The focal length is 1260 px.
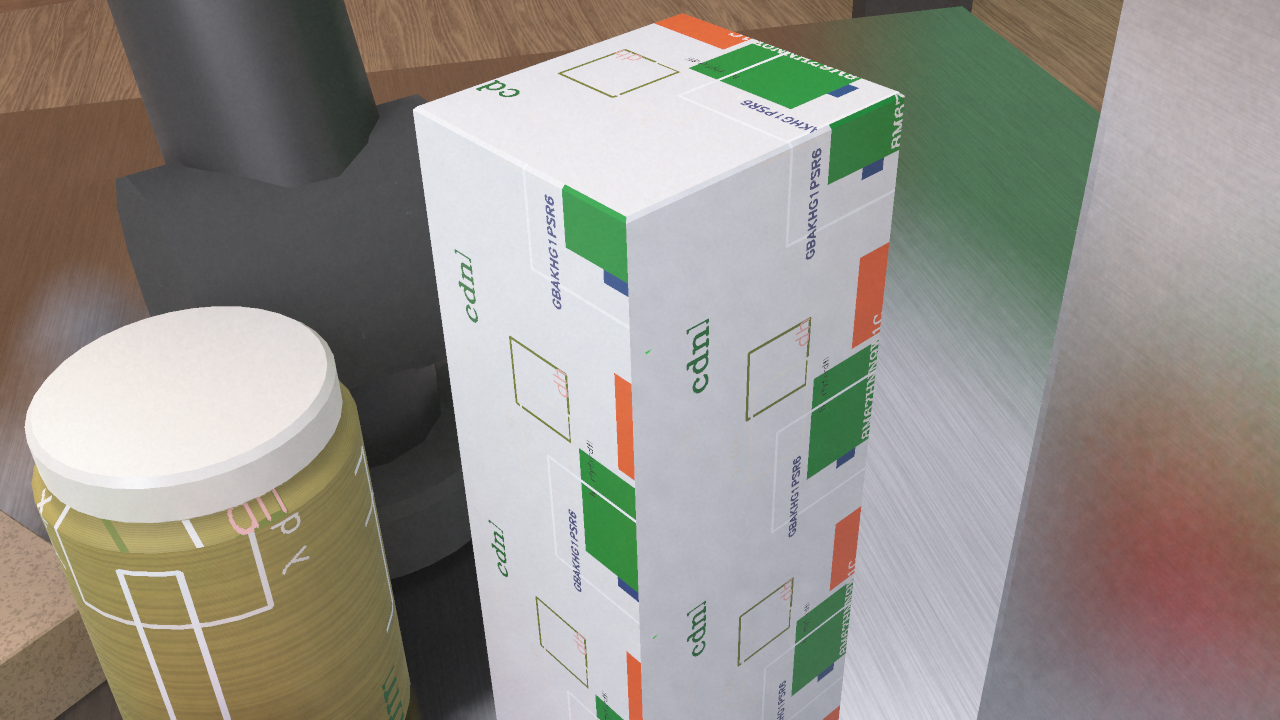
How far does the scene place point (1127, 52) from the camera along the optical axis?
163mm

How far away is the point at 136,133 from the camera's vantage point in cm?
78.2

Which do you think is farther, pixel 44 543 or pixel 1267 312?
pixel 44 543

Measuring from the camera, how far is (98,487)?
0.995ft

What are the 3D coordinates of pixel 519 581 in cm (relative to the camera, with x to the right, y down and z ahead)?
(-3.0, 5.6, 31.7)

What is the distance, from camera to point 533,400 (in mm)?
271

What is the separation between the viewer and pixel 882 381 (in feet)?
1.819

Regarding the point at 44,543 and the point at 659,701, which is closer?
the point at 659,701

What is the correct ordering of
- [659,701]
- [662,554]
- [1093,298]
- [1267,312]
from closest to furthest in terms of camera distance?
[1267,312], [1093,298], [662,554], [659,701]

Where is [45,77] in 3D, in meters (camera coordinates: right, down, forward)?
(-1.179, -0.560, 2.495)

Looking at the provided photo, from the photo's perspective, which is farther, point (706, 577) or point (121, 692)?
point (121, 692)

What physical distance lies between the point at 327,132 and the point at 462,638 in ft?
0.584

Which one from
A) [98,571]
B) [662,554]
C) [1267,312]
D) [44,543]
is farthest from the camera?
[44,543]

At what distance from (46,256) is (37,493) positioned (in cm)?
37.9

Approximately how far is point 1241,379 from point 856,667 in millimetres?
285

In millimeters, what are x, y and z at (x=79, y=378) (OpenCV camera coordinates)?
(-150, 5, 336)

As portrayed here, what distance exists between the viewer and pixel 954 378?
55.5 centimetres

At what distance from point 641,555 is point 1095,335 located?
0.115 meters

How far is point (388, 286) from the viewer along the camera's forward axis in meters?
0.415

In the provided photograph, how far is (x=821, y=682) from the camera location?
0.354 m

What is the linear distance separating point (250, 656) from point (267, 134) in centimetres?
16.5

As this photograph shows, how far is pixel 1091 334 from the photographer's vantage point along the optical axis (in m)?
0.183

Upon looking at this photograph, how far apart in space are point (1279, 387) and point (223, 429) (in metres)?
0.246
